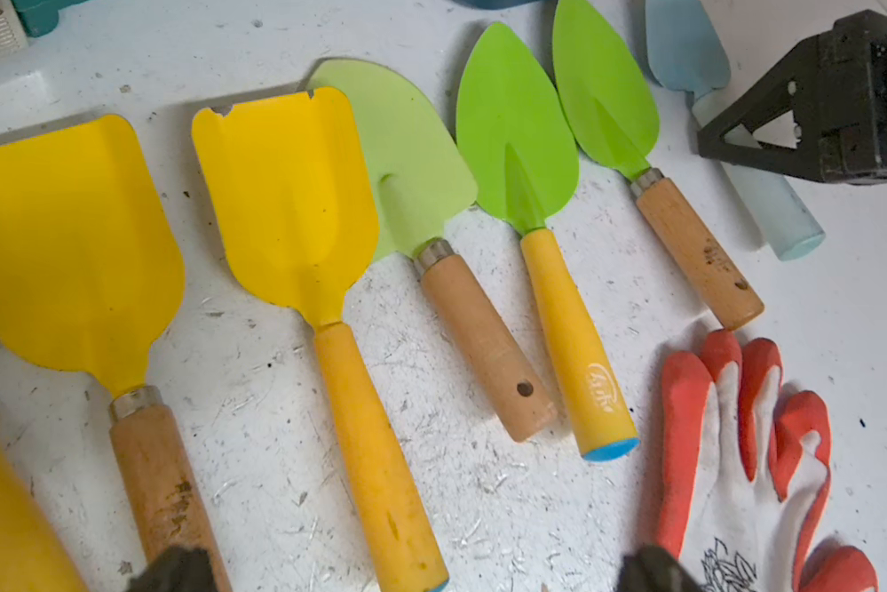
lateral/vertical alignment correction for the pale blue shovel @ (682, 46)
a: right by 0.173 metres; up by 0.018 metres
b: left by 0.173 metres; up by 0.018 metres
a: right by 0.173 metres; up by 0.018 metres
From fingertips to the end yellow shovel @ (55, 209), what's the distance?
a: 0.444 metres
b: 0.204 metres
b: 0.204 metres
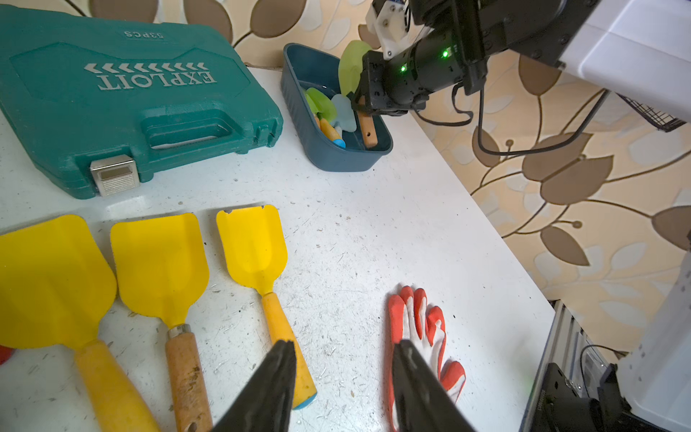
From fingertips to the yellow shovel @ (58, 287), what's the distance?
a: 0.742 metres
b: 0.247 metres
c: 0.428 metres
b: 0.247 metres
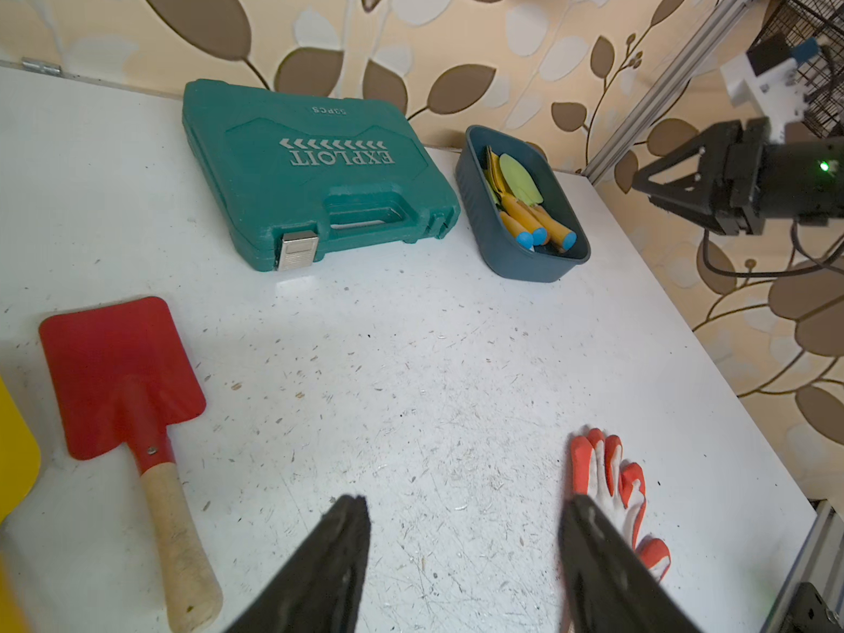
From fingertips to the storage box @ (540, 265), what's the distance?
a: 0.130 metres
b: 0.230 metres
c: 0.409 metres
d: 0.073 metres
c: 0.409 metres
